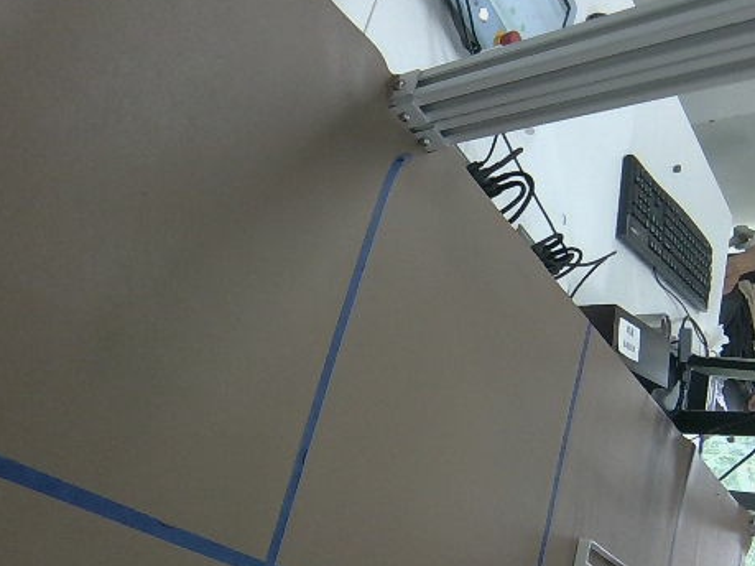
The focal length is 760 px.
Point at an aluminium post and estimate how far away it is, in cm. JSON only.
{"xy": [556, 64], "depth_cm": 52.8}
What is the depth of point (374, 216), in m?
0.609
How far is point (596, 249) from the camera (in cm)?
116.6
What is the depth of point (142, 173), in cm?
45.0
